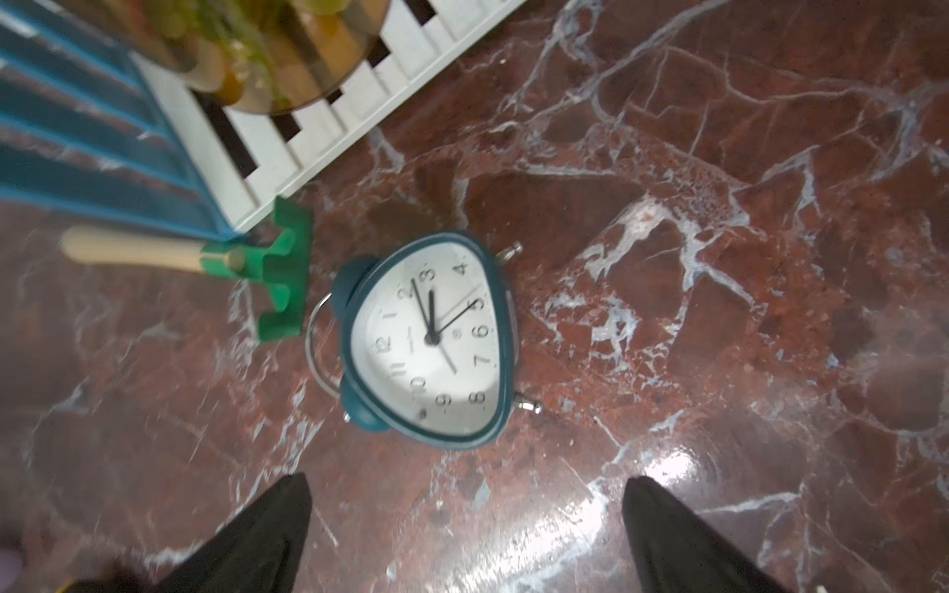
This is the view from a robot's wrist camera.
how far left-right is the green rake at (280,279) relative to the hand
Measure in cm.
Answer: 10.2 centimetres left
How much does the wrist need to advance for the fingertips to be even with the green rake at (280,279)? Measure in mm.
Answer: about 105 millimetres
